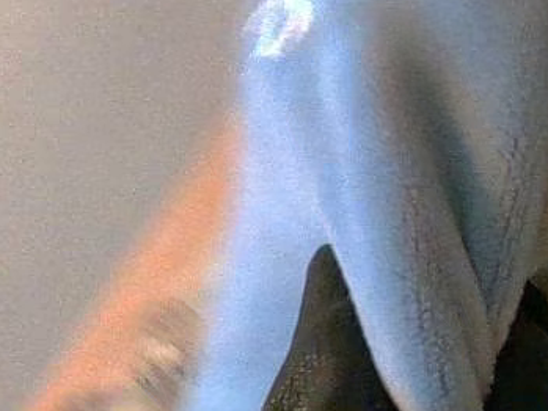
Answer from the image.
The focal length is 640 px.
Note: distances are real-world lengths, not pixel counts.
> Say how far the spot at pixel column 479, row 360 is from the spot at pixel column 349, row 328.
1.3 centimetres
> What's the length of the vector from the spot at pixel column 374, row 383 to the spot at pixel column 407, row 396?
0.3 centimetres
> i need the depth for the spot at pixel column 349, row 328
6.4 centimetres
> Please compute the straight-line distance between the spot at pixel column 299, row 367 and the spot at pixel column 347, row 247.
1.3 centimetres
> i need the depth for the spot at pixel column 479, row 360
6.1 centimetres
> Report the depth value at the spot at pixel column 347, row 247.
6.7 centimetres
> How far does the camera sit from the spot at pixel column 299, row 367?
6.5 centimetres
